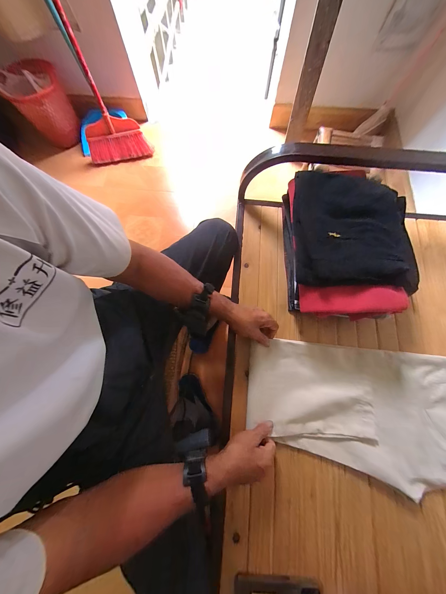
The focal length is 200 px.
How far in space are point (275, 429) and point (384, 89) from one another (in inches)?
71.41

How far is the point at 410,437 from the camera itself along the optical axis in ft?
1.418

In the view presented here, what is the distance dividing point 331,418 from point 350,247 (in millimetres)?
371

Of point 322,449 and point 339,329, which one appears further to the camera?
point 339,329

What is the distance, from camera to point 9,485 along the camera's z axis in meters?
0.179

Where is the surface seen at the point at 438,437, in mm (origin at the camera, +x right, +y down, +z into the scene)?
(461, 301, 430)

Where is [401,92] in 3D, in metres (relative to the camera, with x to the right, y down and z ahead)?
(0.934, -1.072, 1.051)

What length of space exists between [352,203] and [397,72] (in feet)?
4.326

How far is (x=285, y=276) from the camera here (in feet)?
1.746

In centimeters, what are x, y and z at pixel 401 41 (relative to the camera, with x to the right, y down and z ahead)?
(84.0, -120.4, 94.2)

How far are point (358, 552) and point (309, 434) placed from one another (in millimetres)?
218

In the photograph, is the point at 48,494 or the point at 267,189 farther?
the point at 267,189

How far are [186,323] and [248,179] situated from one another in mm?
412

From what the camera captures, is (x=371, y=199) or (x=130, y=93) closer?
(x=371, y=199)

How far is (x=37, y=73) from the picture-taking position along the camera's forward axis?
871 mm

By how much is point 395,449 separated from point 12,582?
60.6cm

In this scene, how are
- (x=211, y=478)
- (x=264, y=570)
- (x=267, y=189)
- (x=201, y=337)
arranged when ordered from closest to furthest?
(x=211, y=478) → (x=264, y=570) → (x=201, y=337) → (x=267, y=189)

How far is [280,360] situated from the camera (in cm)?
46.6

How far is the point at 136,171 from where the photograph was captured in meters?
1.092

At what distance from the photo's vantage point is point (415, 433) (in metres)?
0.434

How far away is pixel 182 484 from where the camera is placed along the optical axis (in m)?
0.314

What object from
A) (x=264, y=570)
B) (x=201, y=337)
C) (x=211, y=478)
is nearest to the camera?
(x=211, y=478)

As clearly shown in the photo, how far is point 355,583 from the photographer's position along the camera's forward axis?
1.223 ft
